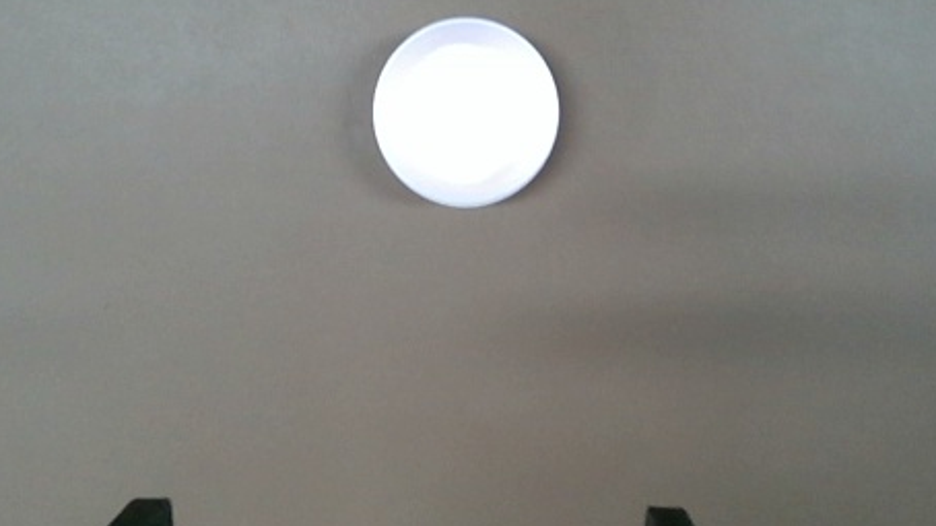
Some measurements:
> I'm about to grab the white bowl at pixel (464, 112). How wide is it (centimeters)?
Close to 12.3 centimeters.
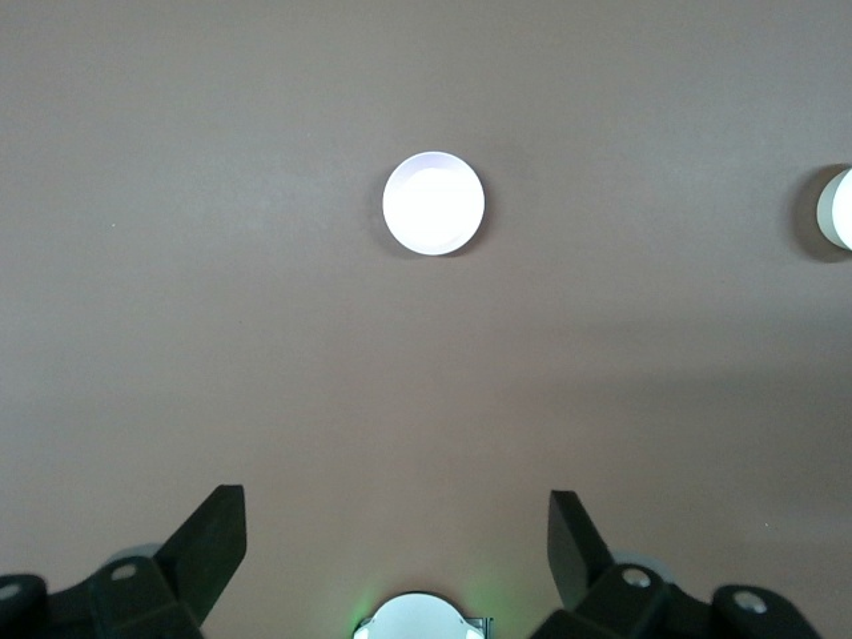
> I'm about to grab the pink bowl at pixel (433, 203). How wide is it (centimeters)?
Close to 12.3 centimeters.
